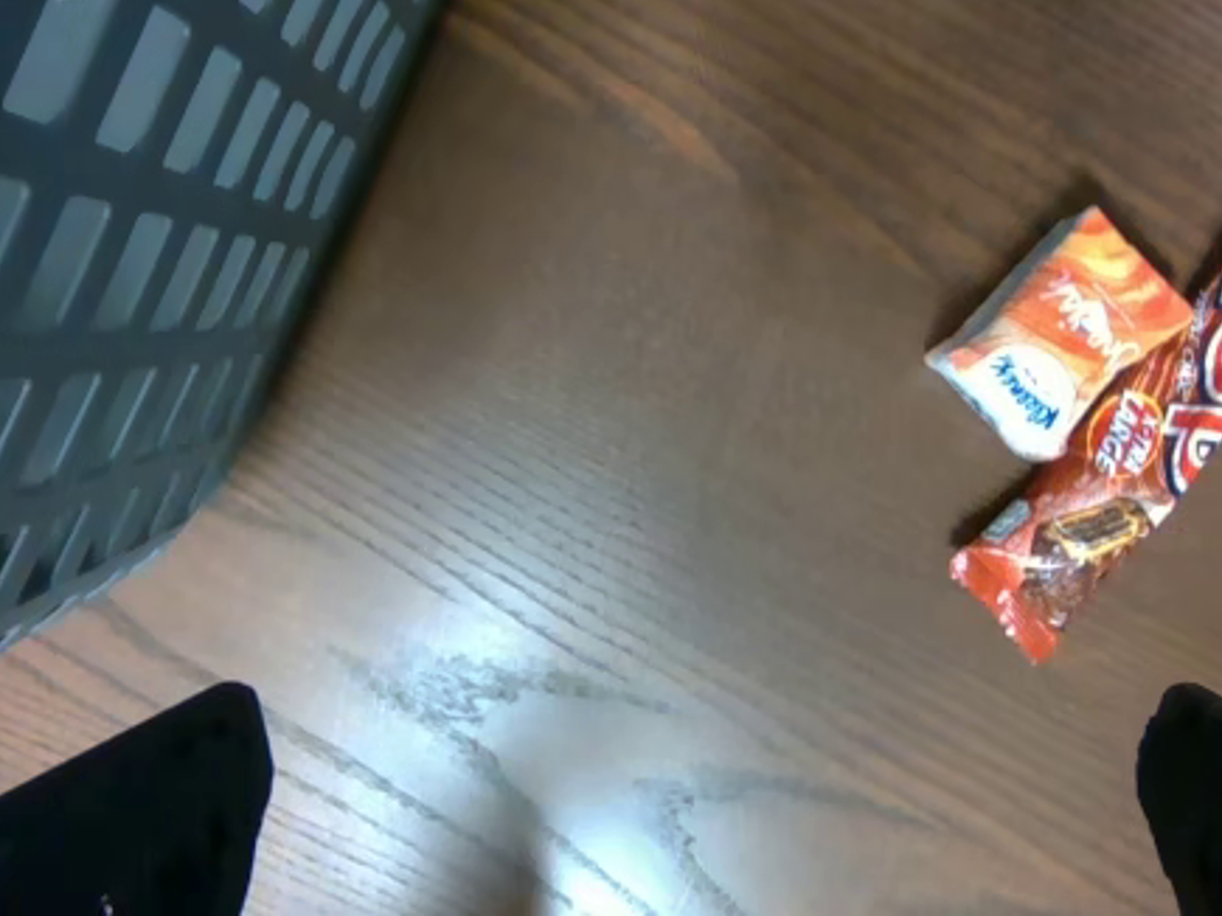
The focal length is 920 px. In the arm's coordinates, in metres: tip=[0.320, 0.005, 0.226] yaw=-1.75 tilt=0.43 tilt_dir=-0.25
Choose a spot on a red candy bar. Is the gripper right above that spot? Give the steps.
Red candy bar: pixel (1102, 495)
Spot straight below the gripper: (674, 486)
Offset right in the picture ≈ 0.147 m
Offset up in the picture ≈ 0.000 m
Picture right, in the arm's axes = (cos(yaw), sin(yaw)) = (cos(-1.75), sin(-1.75)) = (-0.178, -0.984)
Picture up, in the arm's axes = (-sin(yaw), cos(yaw)) = (0.984, -0.178)
Move = offset right × picture right + offset up × picture up = 0.147 × (-0.178, -0.984) + 0.000 × (0.984, -0.178) = (-0.026, -0.145) m
Goal = tip + move = (0.320, 0.005) + (-0.026, -0.145) = (0.294, -0.140) m
Length of the move = √((-0.026)² + (-0.145)²) = 0.147 m
Lined up (within 0.02 m)? 0.147 ≥ 0.02, so no
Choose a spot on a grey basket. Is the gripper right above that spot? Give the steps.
Grey basket: pixel (105, 74)
Spot straight below the gripper: (674, 486)
Offset right in the picture ≈ -0.097 m
Offset up in the picture ≈ 0.087 m
Picture right, in the arm's axes = (cos(yaw), sin(yaw)) = (cos(-1.75), sin(-1.75)) = (-0.178, -0.984)
Picture up, in the arm's axes = (-sin(yaw), cos(yaw)) = (0.984, -0.178)
Move = offset right × picture right + offset up × picture up = -0.097 × (-0.178, -0.984) + 0.087 × (0.984, -0.178) = (0.103, 0.080) m
Goal = tip + move = (0.320, 0.005) + (0.103, 0.080) = (0.423, 0.085) m
Length of the move = √(0.103² + 0.080²) = 0.130 m
Lined up (within 0.02 m)? 0.130 ≥ 0.02, so no
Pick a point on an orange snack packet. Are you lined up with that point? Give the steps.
Orange snack packet: pixel (1082, 310)
Spot straight below the gripper: (674, 486)
Offset right in the picture ≈ 0.133 m
Offset up in the picture ≈ 0.063 m
Picture right, in the arm's axes = (cos(yaw), sin(yaw)) = (cos(-1.75), sin(-1.75)) = (-0.178, -0.984)
Picture up, in the arm's axes = (-sin(yaw), cos(yaw)) = (0.984, -0.178)
Move = offset right × picture right + offset up × picture up = 0.133 × (-0.178, -0.984) + 0.063 × (0.984, -0.178) = (0.038, -0.142) m
Goal = tip + move = (0.320, 0.005) + (0.038, -0.142) = (0.358, -0.137) m
Length of the move = √(0.038² + (-0.142)²) = 0.147 m
Lined up (within 0.02 m)? 0.147 ≥ 0.02, so no
